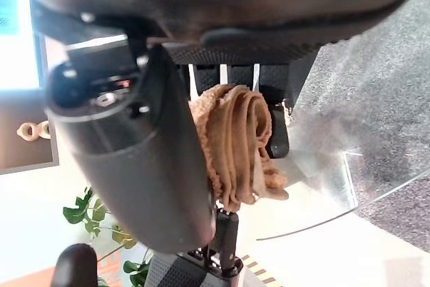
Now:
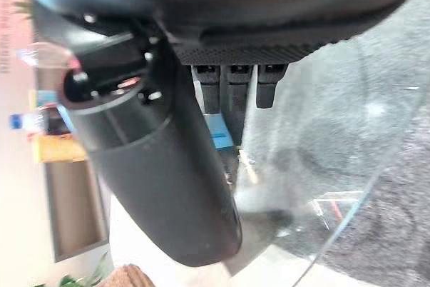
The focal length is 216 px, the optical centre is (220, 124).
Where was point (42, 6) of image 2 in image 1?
on the gripper
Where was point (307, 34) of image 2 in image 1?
on the gripper
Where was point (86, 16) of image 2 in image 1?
on the gripper
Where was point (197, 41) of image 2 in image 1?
on the gripper
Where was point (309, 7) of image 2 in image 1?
on the gripper
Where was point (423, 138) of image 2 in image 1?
out of view
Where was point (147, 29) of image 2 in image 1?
on the gripper
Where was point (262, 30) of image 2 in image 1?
on the gripper
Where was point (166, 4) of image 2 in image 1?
on the gripper
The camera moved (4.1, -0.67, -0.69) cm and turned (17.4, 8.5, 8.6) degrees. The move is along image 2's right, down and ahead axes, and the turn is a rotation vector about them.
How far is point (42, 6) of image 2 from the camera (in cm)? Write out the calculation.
Same point in image 1: it moves with the camera, so can't triangulate
Estimated depth ≈ 4.7 cm
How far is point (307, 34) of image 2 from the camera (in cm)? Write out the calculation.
Same point in image 1: it moves with the camera, so can't triangulate
Estimated depth ≈ 5.6 cm
